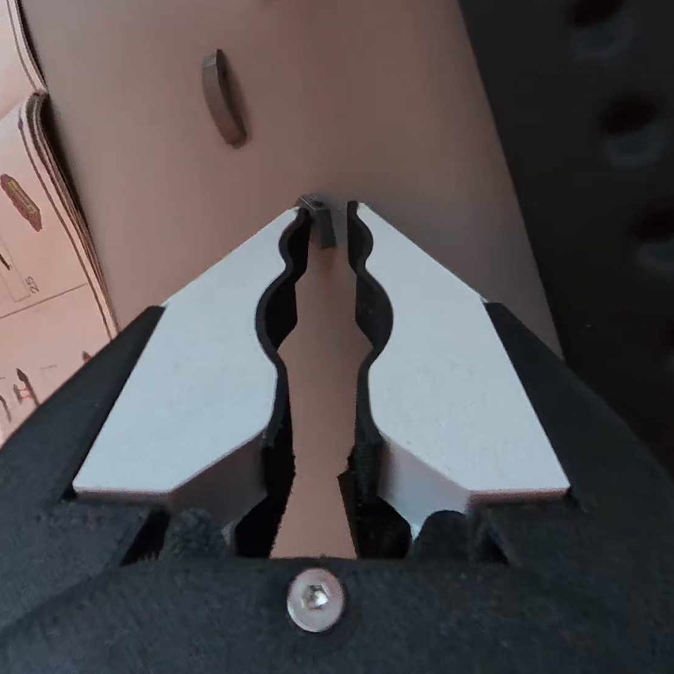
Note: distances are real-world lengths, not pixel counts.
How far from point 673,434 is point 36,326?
289mm

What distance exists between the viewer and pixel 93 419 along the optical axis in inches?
2.99

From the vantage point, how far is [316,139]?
0.150 metres

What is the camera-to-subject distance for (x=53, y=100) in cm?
21.6

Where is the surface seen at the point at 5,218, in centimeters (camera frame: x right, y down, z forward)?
(-17.2, -6.3, 24.6)

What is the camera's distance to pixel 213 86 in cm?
15.8

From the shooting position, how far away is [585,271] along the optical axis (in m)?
0.104

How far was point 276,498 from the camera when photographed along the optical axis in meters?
0.202

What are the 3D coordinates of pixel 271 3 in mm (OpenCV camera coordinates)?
(-22, -108, 143)

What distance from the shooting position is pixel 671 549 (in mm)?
63

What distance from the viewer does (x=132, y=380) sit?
0.268ft

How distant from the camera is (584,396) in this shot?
0.080m

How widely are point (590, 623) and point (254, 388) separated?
0.050 meters

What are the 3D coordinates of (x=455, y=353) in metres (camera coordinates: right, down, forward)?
(0.020, 0.002, 0.086)
